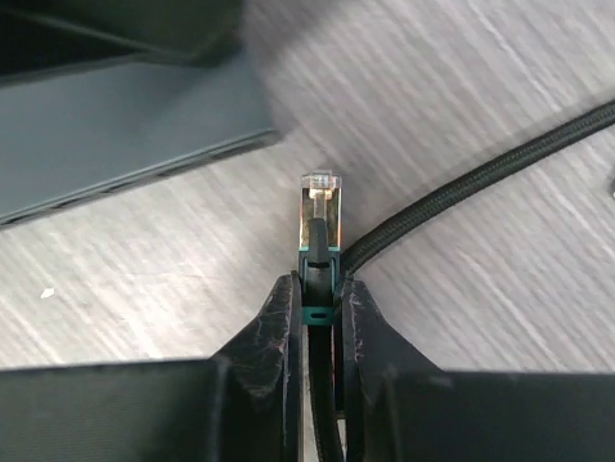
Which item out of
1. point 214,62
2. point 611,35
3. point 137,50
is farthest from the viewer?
point 611,35

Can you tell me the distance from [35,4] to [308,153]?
8.8 cm

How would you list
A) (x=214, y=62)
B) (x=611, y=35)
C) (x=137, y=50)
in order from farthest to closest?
(x=611, y=35) → (x=214, y=62) → (x=137, y=50)

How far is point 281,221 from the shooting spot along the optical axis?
0.157 m

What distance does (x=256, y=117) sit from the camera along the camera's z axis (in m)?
0.132

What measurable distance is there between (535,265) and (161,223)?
118 mm

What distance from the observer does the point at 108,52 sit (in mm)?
95

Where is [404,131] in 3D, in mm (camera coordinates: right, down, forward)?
(30, -31, 155)

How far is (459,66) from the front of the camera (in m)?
0.154

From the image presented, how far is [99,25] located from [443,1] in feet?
0.348

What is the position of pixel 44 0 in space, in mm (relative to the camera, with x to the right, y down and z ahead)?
(-41, -36, 80)

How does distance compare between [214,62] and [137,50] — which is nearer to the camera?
[137,50]

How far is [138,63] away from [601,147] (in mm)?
140

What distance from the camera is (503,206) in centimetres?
15.6

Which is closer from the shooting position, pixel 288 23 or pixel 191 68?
pixel 191 68

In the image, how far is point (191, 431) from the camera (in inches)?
1.49

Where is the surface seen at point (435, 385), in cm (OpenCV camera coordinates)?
(0.9, 1.1, 3.4)

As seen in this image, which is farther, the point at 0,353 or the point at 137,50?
the point at 0,353

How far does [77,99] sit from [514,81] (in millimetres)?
126

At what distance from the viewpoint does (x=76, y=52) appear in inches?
3.47

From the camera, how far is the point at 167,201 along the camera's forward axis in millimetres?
157

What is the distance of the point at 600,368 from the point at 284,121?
0.423 ft

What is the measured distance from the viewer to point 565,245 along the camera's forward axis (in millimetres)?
156
